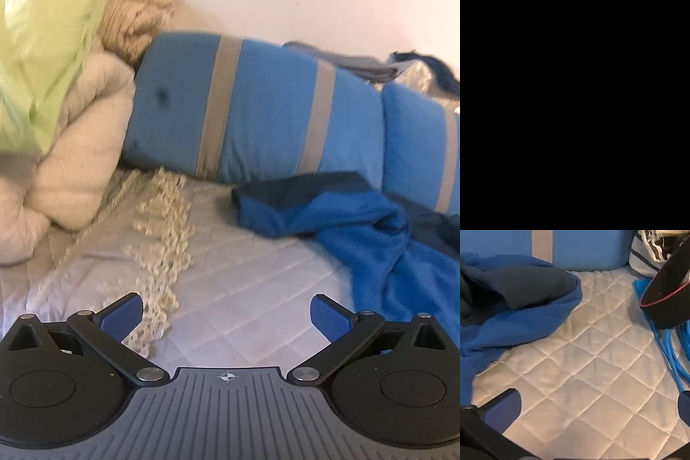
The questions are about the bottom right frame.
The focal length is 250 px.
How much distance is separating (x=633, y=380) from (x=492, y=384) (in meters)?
0.17

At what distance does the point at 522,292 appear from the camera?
0.32 m

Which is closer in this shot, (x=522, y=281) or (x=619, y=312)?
(x=522, y=281)

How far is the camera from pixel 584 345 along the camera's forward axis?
1.147 ft

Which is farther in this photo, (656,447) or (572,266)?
(572,266)

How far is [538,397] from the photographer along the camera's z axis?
28.0 cm

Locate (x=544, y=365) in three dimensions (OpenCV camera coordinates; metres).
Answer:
(-0.039, 0.027, 0.317)

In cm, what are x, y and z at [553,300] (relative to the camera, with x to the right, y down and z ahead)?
(-3.1, -6.2, 35.0)

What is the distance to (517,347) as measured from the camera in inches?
13.32

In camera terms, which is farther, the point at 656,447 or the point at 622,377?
the point at 622,377

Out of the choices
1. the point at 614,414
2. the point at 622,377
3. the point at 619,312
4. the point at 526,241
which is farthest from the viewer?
the point at 526,241

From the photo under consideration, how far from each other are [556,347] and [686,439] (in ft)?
0.68

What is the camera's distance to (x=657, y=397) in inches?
11.23

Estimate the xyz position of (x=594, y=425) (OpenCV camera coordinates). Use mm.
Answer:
(19, 86, 253)

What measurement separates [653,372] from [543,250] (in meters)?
0.33

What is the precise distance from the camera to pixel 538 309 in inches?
13.32

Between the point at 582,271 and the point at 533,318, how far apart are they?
232 mm

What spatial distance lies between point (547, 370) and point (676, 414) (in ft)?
0.55

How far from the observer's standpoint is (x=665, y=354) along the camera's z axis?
340 millimetres

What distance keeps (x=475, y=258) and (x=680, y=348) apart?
370 millimetres

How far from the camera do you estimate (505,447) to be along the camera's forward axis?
0.218ft

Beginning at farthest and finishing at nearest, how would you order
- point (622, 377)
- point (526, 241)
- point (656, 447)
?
point (526, 241) > point (622, 377) > point (656, 447)

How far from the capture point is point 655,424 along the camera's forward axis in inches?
10.05
